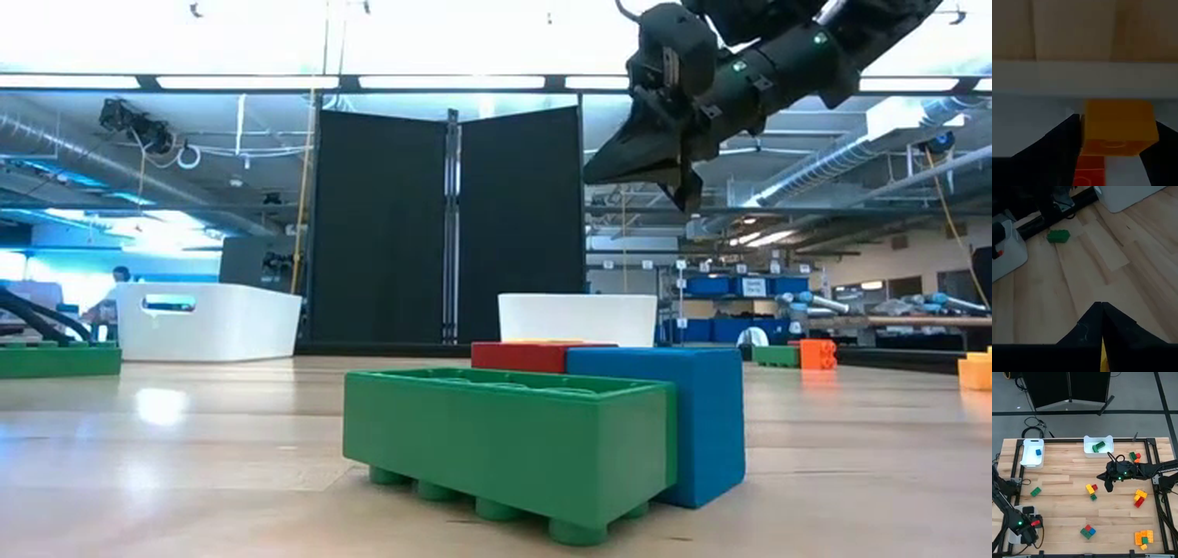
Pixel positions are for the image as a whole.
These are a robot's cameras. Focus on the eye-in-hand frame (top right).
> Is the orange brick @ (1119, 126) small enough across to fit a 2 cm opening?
no
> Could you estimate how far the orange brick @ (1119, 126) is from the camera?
7.3 cm
